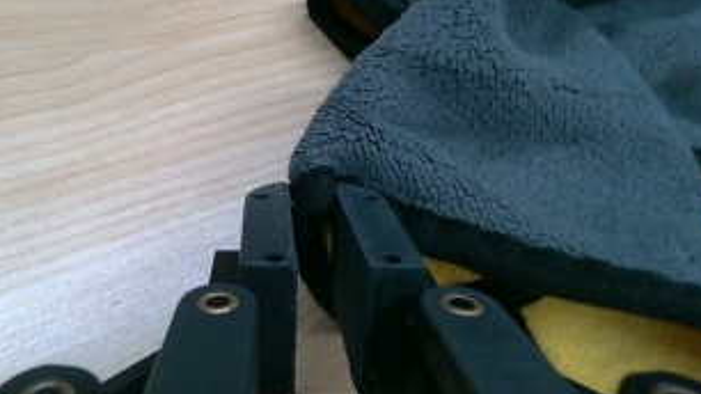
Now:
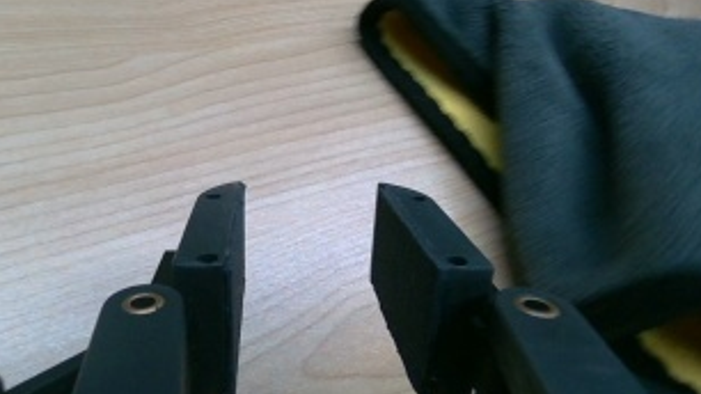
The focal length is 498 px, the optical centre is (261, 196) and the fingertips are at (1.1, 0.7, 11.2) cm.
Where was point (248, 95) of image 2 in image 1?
[210, 91]
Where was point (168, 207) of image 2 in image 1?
[122, 217]
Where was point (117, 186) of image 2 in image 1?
[69, 197]
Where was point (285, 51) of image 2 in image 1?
[250, 42]
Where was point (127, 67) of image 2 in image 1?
[81, 67]
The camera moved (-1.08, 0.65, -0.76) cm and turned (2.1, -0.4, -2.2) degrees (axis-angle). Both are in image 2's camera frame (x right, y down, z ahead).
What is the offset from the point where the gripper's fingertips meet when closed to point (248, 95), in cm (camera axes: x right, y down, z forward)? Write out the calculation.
Match in image 1: (210, 91)
Lens distortion: small
Corrected for the turn = (210, 91) rotated by (-2.1, 0.4, 2.2) degrees = (218, 108)
Shift in x = 218 - 248 = -30 px
Pixels from centre = 218 - 261 = -43 px
Depth = (focal length * move right - pixels from centre * move ahead) / shift = (498 * (-1.08) - (-43) * (-0.76)) / (-30) = (-537.84 - 32.68) / (-30) = -570.52 / (-30) = 19.0 cm
Right of the camera = (x - centre x) * depth / focal length = (248 - 261) * 19.0 / 498 = -0.5 cm
Down from the camera = (y - centre y) * depth / focal length = (95 - 196) * 19.0 / 498 = -3.9 cm
From the fingertips = (right, down, depth) - fingertips = (-0.5, -3.9, 19.0) - (1.1, 0.7, 11.2) = (-1.6, -4.6, 7.8) cm
Would closing now pinch that exact spot? no
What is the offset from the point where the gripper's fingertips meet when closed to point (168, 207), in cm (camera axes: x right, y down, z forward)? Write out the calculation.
Match in image 1: (122, 217)
Lens distortion: small
Corrected for the turn = (122, 217) rotated by (-2.1, 0.4, 2.2) degrees = (124, 230)
Shift in x = 124 - 168 = -44 px
Pixels from centre = 124 - 261 = -137 px
Depth = (focal length * move right - pixels from centre * move ahead) / shift = (498 * (-1.08) - (-137) * (-0.76)) / (-44) = (-537.84 - 104.12) / (-44) = -641.96 / (-44) = 14.6 cm
Right of the camera = (x - centre x) * depth / focal length = (168 - 261) * 14.6 / 498 = -2.7 cm
Down from the camera = (y - centre y) * depth / focal length = (207 - 196) * 14.6 / 498 = 0.3 cm
From the fingertips = (right, down, depth) - fingertips = (-2.7, 0.3, 14.6) - (1.1, 0.7, 11.2) = (-3.8, -0.4, 3.4) cm
Would closing now pinch that exact spot? no
